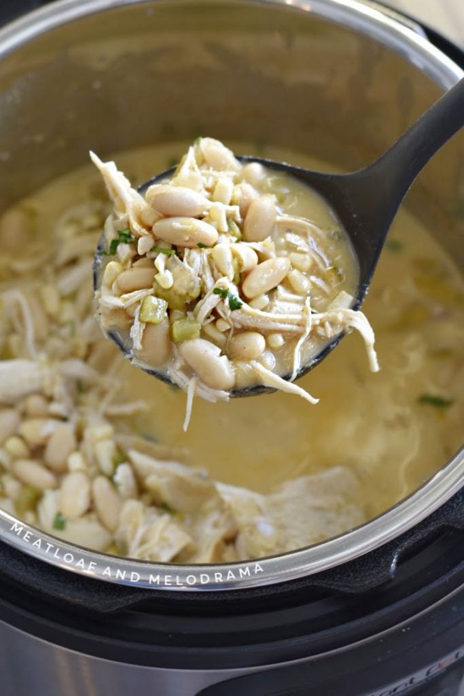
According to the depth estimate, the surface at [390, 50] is 413 mm from the camera.
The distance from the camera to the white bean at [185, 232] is 342 mm.
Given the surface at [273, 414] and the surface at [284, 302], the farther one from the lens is the surface at [273, 414].
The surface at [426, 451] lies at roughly 419 mm from the camera.
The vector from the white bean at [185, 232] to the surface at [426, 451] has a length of 133 mm.
